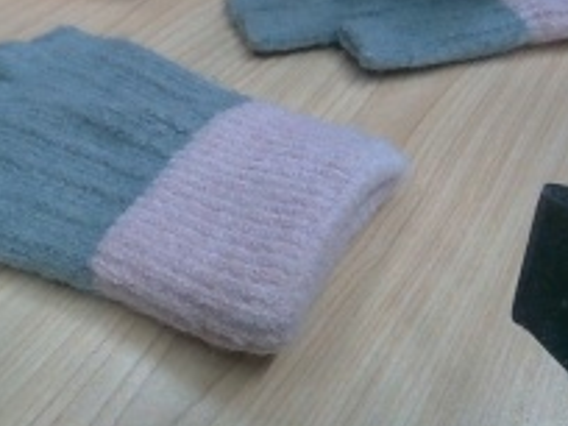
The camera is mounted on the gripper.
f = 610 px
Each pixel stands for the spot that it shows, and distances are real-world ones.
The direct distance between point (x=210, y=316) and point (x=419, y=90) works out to thirteen centimetres.
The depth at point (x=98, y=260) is fifteen centimetres.
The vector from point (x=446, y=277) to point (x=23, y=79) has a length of fifteen centimetres.
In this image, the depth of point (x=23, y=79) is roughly twenty centimetres.
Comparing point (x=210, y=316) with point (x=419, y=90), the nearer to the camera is point (x=210, y=316).
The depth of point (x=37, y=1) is twenty-seven centimetres.
